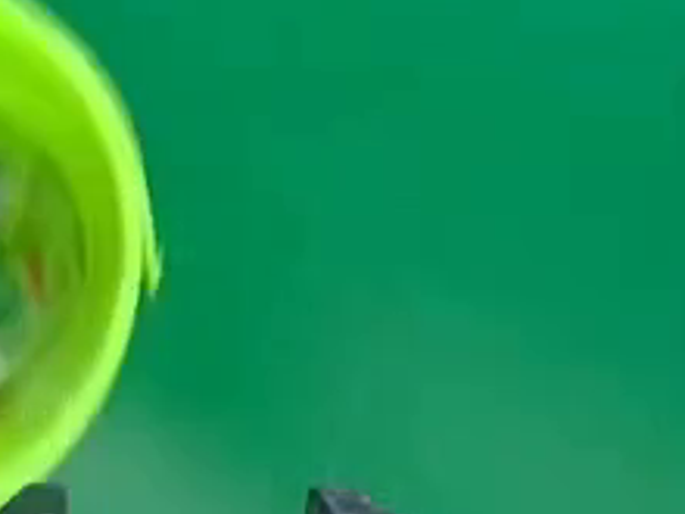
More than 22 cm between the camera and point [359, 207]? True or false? true
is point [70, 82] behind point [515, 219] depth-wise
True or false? false
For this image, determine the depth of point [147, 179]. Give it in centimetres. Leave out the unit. 35.2
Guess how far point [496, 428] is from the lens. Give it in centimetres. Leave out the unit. 37.4
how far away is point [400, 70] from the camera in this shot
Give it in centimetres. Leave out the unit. 36.9
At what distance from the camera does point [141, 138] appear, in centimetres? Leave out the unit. 35.2
